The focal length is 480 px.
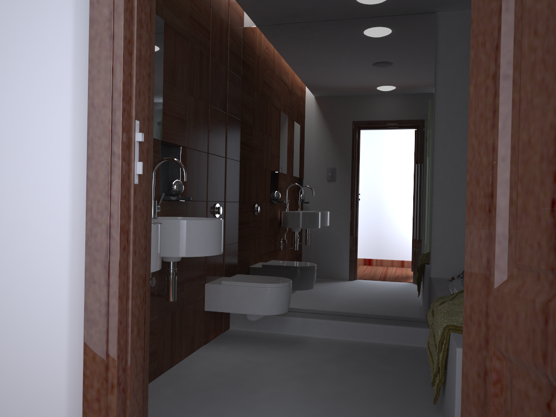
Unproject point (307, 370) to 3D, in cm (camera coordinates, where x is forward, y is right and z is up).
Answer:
(276, 17, -93)

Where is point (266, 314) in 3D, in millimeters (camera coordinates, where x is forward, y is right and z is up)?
(3071, -71, -677)

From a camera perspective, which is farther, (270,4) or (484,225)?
(270,4)

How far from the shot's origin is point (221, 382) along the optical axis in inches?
100.0

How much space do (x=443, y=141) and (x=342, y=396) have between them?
1924 millimetres

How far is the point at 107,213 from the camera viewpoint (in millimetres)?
1009

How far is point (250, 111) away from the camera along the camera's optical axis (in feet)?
12.3

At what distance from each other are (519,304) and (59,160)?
0.97 metres

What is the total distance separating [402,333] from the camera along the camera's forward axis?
3.30 metres

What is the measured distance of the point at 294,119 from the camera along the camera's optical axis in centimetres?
365

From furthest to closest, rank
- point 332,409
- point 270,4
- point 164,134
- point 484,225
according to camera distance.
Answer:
point 270,4, point 164,134, point 332,409, point 484,225

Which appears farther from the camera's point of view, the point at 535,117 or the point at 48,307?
the point at 48,307

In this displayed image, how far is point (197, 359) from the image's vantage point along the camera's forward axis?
9.50ft

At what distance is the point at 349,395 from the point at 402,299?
1.21 metres

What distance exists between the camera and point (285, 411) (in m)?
2.20

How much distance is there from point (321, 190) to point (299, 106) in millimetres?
657

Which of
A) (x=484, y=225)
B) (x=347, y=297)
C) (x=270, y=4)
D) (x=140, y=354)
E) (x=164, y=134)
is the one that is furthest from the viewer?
(x=347, y=297)

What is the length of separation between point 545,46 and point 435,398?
1.86 meters

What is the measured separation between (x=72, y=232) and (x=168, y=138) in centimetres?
162

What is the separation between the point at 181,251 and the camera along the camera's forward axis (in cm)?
215

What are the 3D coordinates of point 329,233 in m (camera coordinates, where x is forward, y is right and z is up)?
(3.58, 0.39, -0.19)

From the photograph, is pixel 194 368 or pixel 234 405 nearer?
pixel 234 405

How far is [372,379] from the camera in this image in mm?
2627
